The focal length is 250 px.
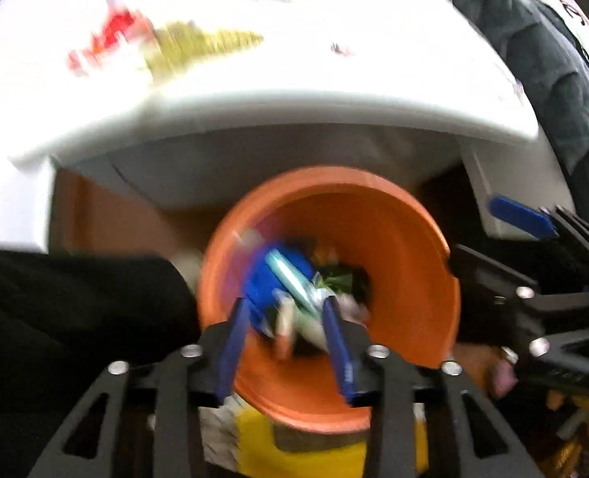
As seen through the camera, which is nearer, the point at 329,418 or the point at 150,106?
the point at 150,106

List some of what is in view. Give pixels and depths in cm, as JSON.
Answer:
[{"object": "blurred pale tube", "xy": [285, 330], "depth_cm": 34.8}]

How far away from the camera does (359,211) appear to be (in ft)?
0.946

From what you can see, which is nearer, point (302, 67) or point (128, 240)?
point (302, 67)

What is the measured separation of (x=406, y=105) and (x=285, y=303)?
0.983 feet

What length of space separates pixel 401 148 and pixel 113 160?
339 millimetres

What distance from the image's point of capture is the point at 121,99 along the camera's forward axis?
118 mm

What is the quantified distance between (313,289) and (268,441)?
24.6cm

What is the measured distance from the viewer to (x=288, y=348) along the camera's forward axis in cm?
34.9

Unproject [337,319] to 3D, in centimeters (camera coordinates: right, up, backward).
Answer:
(1.8, -3.4, -10.2)

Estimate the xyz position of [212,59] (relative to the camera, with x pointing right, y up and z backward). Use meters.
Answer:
(-0.055, 0.125, -0.134)

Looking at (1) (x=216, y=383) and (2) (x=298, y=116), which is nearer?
(1) (x=216, y=383)

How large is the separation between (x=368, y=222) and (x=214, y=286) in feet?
0.643

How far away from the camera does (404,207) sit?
226 millimetres

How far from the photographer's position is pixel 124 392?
1.91 inches

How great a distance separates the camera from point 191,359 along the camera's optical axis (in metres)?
0.069

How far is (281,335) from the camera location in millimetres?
347

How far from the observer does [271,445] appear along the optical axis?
0.890 ft
